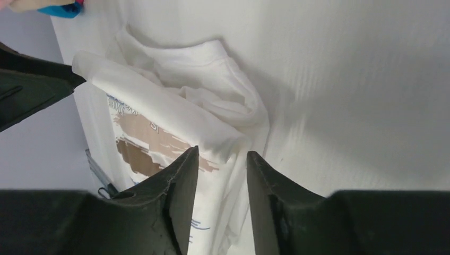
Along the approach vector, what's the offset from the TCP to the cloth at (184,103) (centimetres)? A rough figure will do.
5 cm
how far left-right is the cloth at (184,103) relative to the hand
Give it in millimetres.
31 mm left
